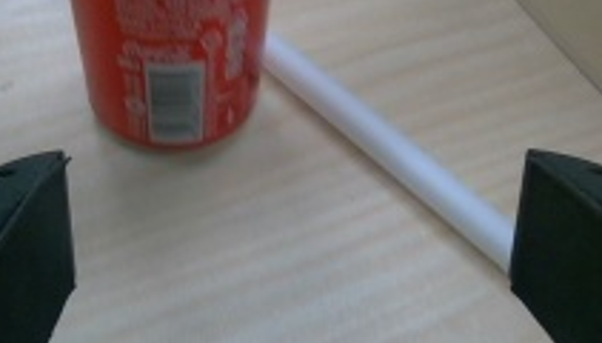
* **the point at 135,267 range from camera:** 17.2 centimeters.
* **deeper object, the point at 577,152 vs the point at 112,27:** The point at 577,152.
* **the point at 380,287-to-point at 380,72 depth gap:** 4.8 centimeters.
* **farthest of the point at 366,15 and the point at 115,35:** The point at 366,15.
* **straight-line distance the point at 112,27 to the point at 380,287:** 10.2 centimeters.
